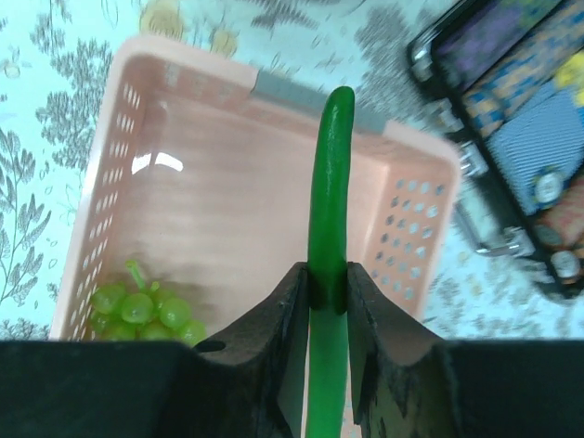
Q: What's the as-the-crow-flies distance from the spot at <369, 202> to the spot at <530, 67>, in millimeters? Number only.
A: 168
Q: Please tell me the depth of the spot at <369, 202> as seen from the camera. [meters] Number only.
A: 0.331
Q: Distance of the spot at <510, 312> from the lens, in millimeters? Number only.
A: 399
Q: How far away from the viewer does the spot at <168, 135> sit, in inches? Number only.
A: 11.1
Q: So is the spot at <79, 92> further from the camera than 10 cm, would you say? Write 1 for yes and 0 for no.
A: 1
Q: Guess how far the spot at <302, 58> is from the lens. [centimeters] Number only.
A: 29.8
